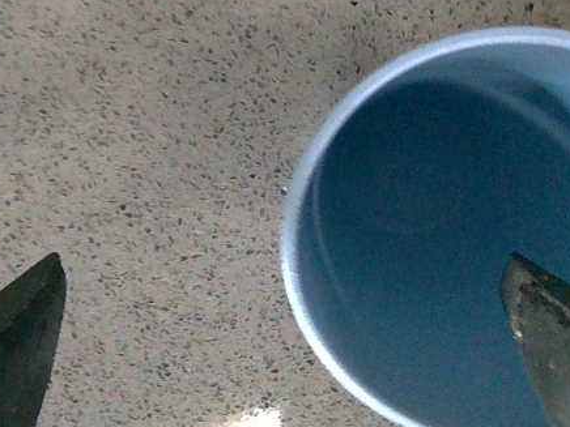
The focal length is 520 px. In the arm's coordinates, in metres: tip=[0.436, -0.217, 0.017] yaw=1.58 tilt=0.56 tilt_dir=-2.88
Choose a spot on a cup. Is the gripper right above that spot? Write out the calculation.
Cup: pixel (458, 193)
Spot straight below the gripper: (275, 272)
Gap right in the image ≈ 0.061 m
Gap up in the image ≈ 0.013 m
Image right, in the arm's axes = (cos(yaw), sin(yaw)) = (cos(1.58), sin(1.58)) = (-0.009, 1.000)
Image up, in the arm's axes = (-sin(yaw), cos(yaw)) = (-1.000, -0.009)
Move = gap right × image right + gap up × image up = 0.061 × (-0.009, 1.000) + 0.013 × (-1.000, -0.009) = (-0.014, 0.061) m
Goal = tip + move = (0.436, -0.217) + (-0.014, 0.061) = (0.422, -0.156) m
Distance to move = √((-0.014)² + 0.061²) = 0.063 m
Lined up (within 0.02 m)? 0.063 ≥ 0.02, so no
